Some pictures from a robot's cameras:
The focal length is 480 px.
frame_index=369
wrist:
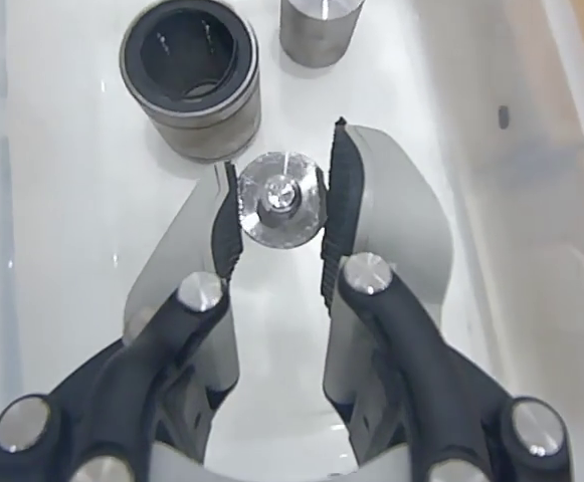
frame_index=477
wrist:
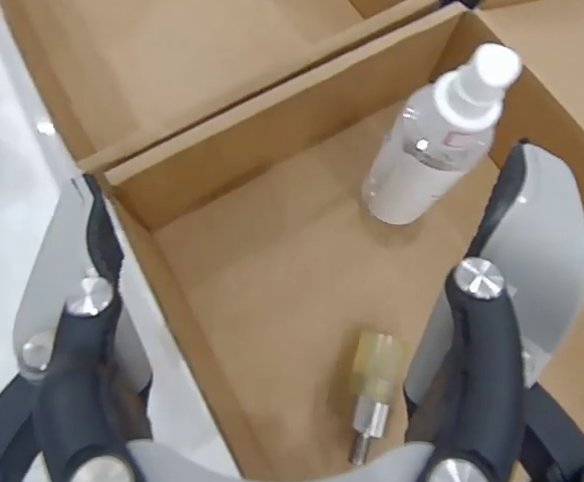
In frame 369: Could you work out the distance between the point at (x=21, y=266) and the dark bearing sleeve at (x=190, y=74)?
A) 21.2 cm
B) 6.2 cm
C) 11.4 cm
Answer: C) 11.4 cm
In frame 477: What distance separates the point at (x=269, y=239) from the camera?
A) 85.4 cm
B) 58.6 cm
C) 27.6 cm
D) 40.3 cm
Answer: C) 27.6 cm
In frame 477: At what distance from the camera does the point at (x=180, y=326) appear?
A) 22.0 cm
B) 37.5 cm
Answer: A) 22.0 cm
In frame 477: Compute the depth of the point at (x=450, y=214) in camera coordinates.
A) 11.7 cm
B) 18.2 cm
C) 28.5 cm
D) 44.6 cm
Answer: C) 28.5 cm
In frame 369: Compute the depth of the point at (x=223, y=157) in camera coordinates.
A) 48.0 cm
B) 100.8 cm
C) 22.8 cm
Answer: C) 22.8 cm
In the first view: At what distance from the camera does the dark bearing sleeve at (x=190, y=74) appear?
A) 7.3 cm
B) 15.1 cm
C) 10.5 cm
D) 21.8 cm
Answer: D) 21.8 cm
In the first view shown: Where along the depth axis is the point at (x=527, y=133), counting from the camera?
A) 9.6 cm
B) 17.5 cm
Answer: B) 17.5 cm
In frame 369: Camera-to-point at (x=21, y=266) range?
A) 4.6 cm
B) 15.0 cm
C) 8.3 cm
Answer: B) 15.0 cm
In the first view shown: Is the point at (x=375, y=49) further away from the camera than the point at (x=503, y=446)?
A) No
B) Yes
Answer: B) Yes
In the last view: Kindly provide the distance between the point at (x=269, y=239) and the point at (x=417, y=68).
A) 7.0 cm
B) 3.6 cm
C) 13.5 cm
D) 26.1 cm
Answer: C) 13.5 cm
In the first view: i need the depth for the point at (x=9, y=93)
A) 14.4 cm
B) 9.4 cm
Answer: A) 14.4 cm
